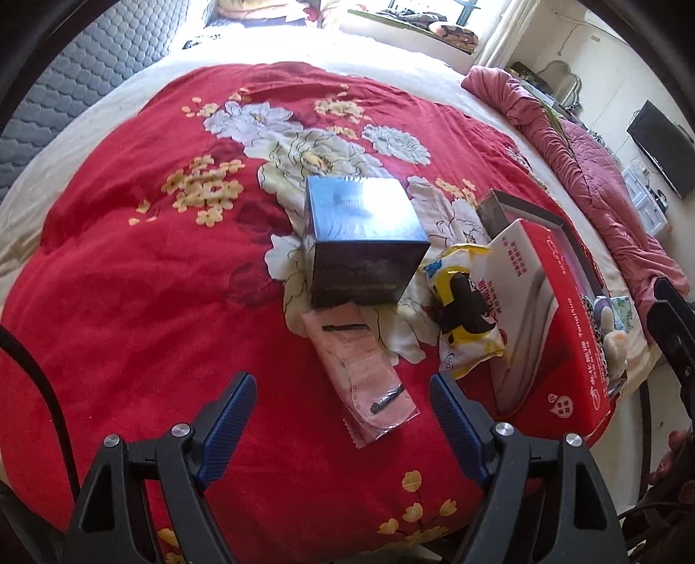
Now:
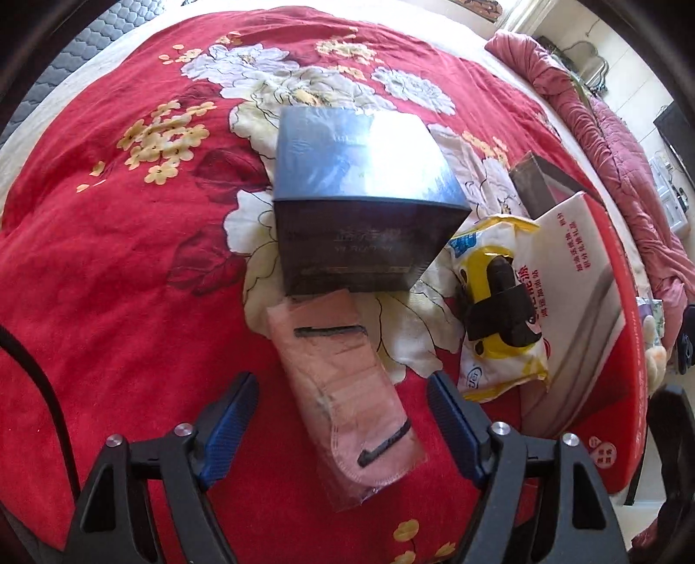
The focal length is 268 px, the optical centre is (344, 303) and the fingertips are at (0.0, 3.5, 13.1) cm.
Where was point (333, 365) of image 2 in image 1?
[350, 348]
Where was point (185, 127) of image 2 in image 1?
[222, 181]
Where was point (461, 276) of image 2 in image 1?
[434, 290]
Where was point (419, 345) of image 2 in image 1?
[407, 340]
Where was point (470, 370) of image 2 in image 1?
[446, 356]
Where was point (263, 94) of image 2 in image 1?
[280, 155]
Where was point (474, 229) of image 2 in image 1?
[440, 257]
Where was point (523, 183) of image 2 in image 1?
[487, 216]
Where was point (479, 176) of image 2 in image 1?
[448, 216]
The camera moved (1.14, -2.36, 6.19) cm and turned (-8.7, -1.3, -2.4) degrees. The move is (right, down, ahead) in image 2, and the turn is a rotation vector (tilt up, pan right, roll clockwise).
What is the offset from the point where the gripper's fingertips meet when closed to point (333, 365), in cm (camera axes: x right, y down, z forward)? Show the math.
Match in image 1: (350, 348)
Lens distortion: small
Corrected for the turn = (350, 348) rotated by (8.7, 1.3, 2.4) degrees = (355, 307)
Disparity in y = 307 - 365 = -58 px
Pixels from centre = 307 - 303 = 4 px
Depth = (focal length * move down - pixels from centre * move ahead) / disparity = (268 * (-2.36) - 4 * 6.19) / (-58) = (-632.48 - 24.76) / (-58) = -657.24 / (-58) = 11.3 cm
Right of the camera = (x - centre x) * depth / focal length = (333 - 344) * 11.3 / 268 = -0.5 cm
Down from the camera = (y - centre y) * depth / focal length = (365 - 303) * 11.3 / 268 = 2.6 cm
From the fingertips = (right, down, depth) - fingertips = (-0.5, 2.6, 11.3) - (0.0, 3.5, 13.1) = (-0.5, -0.9, -1.8) cm
Between the fingers? maybe
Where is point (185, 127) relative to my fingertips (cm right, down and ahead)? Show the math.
Match in image 1: (222, 181)
Lens distortion: too large to triangulate
Depth ≈ 14.3 cm
Right of the camera ≈ -12.1 cm
Down from the camera ≈ -13.5 cm
From the fingertips = (right, down, depth) - fingertips = (-12.1, -13.5, 14.3) - (0.0, 3.5, 13.1) = (-12.1, -17.0, 1.2) cm
Between the fingers? no
